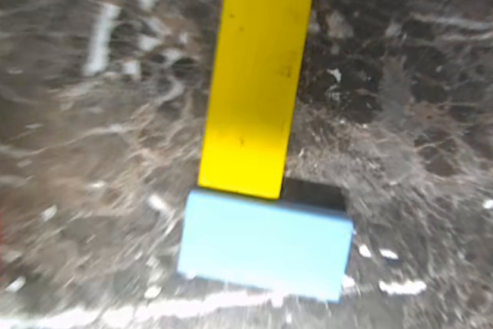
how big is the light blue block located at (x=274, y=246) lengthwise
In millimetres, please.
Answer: roughly 59 mm
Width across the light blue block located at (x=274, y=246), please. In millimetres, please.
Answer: roughly 29 mm
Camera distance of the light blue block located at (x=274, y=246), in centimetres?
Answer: roughly 18.2 cm
